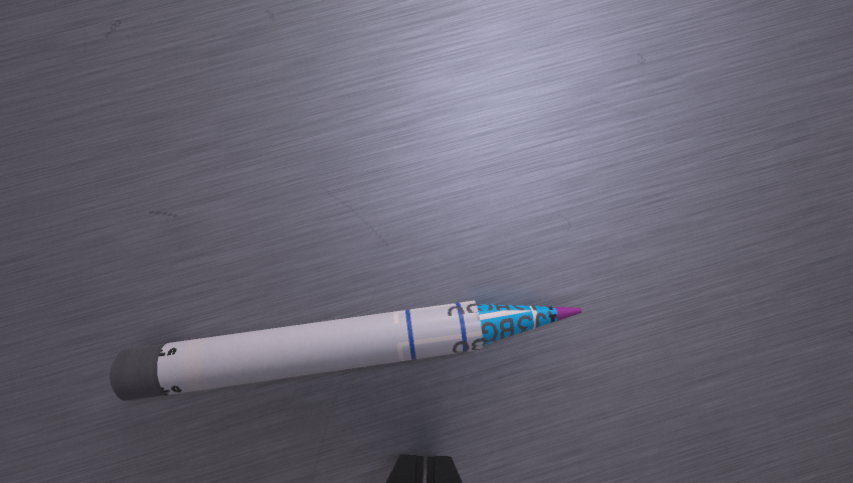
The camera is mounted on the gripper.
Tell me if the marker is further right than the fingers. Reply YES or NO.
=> NO
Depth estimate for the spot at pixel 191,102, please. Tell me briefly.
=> Roughly 12.1 centimetres from the viewpoint.
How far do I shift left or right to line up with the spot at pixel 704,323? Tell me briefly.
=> It comes to 7.3 centimetres right.
